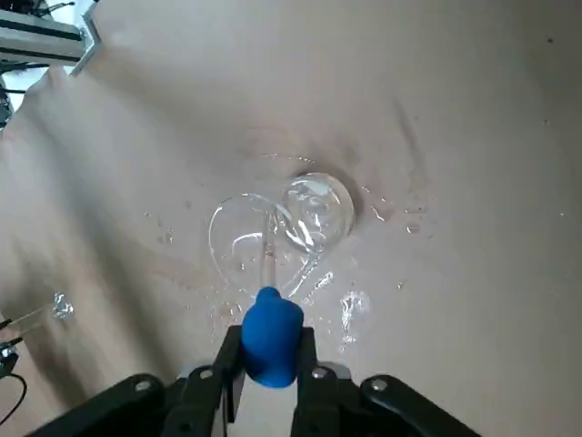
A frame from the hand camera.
In the end effector's frame, what's the up/down move from the current aim to the pipette at (271, 327), in m?
0.015 up
How far into the scene is the pipette at (271, 327), counting from the camera, in m?
0.136
